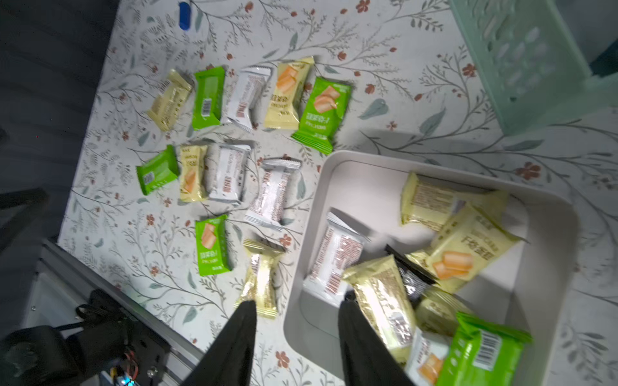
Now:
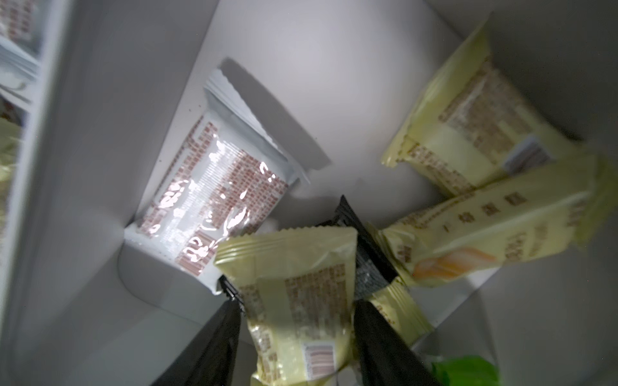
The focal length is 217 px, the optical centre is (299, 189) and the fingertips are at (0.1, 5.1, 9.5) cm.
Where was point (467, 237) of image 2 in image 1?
[443, 245]
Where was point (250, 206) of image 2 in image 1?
[350, 256]
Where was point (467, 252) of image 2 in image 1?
[449, 253]
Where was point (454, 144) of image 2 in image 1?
[422, 211]
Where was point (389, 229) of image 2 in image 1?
[413, 253]
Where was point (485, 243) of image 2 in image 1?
[455, 247]
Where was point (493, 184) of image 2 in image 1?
[448, 221]
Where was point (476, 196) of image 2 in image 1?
[444, 228]
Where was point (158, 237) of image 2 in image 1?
[318, 278]
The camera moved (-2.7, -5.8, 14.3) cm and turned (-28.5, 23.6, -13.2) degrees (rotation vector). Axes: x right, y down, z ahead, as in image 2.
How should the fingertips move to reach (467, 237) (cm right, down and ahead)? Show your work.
In image 1: (443, 245)
Lens distortion: small
With the camera's turn undone = (443, 245) rotated by (28.5, -23.6, 13.2) degrees = (333, 151)
Disparity in x = 333 - 467 = -134 px
Pixels from centre = 333 - 299 = 34 px
Depth = (focal length * move right - pixels from centre * move ahead) / disparity = (217 * (-2.7) - 34 * 14.3) / (-134) = (-585.9 - 486.2) / (-134) = -1072.1 / (-134) = 8.0 cm
Right of the camera = (x - centre x) * depth / focal length = (467 - 299) * 8.0 / 217 = 6.2 cm
Down from the camera = (y - centre y) * depth / focal length = (237 - 189) * 8.0 / 217 = 1.8 cm
From the fingertips = (right, down, depth) - fingertips = (6.2, 1.8, 8.0) - (0.1, 5.1, 9.5) = (6.1, -3.3, -1.5) cm
Would the fingertips close on that exact spot? no
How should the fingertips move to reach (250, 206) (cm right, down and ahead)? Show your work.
In image 1: (350, 256)
Lens distortion: small, but non-square pixels can throw off triangulation
Depth ≈ 8.8 cm
Right of the camera = (x - centre x) * depth / focal length = (250 - 299) * 8.8 / 217 = -2.0 cm
Down from the camera = (y - centre y) * depth / focal length = (206 - 189) * 8.8 / 217 = 0.7 cm
From the fingertips = (right, down, depth) - fingertips = (-2.0, 0.7, 8.8) - (0.1, 5.1, 9.5) = (-2.1, -4.4, -0.7) cm
Would the fingertips close on that exact spot? no
